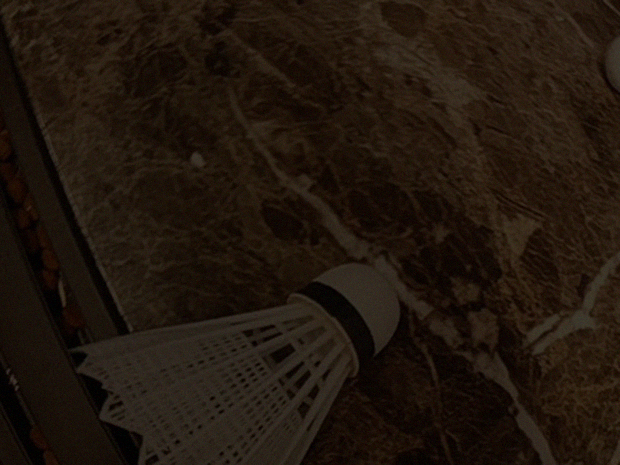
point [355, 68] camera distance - 156mm
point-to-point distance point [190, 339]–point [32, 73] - 105mm
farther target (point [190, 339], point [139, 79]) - point [139, 79]
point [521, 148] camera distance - 161mm
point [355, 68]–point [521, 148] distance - 65mm
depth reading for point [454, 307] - 149mm
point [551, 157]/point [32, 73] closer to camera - point [32, 73]
